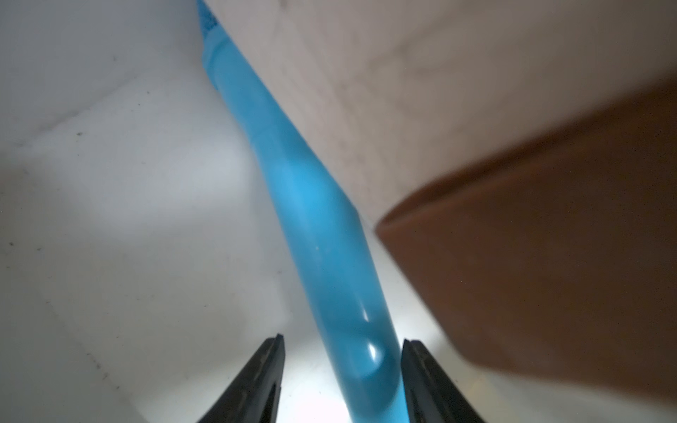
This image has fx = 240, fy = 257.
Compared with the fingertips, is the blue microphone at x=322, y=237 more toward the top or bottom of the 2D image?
top
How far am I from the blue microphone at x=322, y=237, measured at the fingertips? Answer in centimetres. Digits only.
4.4
